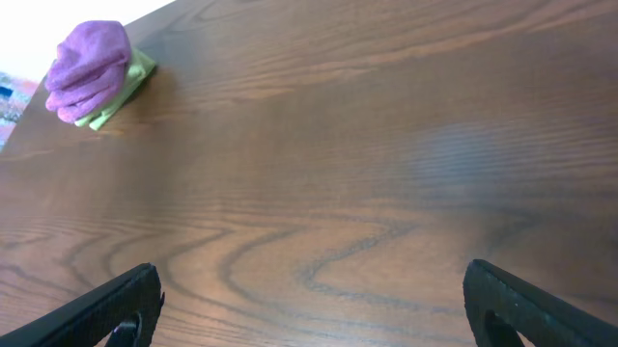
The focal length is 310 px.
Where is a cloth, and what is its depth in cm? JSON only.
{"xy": [84, 81], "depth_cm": 53.1}
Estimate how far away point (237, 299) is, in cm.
30.5
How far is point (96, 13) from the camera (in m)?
0.782
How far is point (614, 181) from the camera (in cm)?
21.2
